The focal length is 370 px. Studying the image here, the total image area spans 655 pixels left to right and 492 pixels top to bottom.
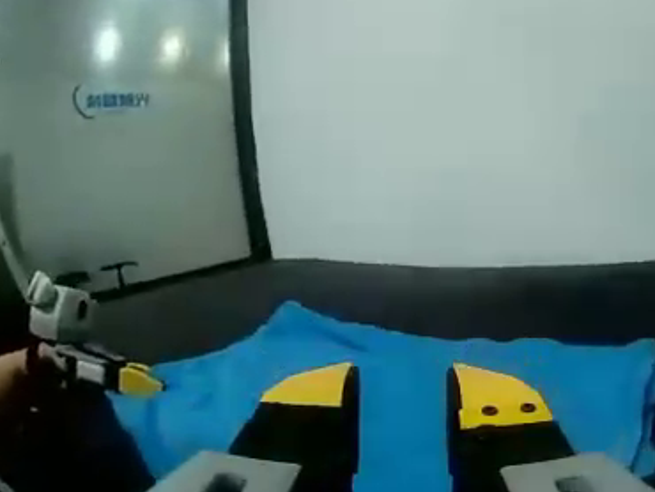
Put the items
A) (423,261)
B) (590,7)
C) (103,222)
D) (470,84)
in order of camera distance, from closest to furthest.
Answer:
(590,7)
(470,84)
(423,261)
(103,222)

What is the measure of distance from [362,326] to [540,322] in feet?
0.690

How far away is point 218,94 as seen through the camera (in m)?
1.130

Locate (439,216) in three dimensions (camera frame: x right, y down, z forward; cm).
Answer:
(22.6, -5.8, 73.2)

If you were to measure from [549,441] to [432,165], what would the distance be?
0.701 meters

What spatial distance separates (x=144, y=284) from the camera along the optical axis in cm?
100.8

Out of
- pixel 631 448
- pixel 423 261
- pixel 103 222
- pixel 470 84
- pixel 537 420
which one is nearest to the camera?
pixel 537 420

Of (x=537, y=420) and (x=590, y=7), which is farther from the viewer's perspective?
(x=590, y=7)

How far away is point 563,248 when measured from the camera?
0.553m

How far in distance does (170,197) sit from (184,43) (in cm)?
49.1

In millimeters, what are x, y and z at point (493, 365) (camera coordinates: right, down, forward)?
(144, 113, 306)

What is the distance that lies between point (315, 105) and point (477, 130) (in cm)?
46.1

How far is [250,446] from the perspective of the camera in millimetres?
73

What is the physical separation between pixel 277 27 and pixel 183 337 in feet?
2.991

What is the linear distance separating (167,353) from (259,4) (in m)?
1.090

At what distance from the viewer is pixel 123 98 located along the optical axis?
0.920 meters

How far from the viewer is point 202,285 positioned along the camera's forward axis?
0.907m

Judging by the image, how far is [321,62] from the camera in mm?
884

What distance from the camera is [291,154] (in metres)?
1.050

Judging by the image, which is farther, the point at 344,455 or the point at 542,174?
the point at 542,174

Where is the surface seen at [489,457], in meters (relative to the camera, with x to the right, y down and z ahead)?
(0.030, 0.046, 0.064)

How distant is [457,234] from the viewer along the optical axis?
2.338 feet
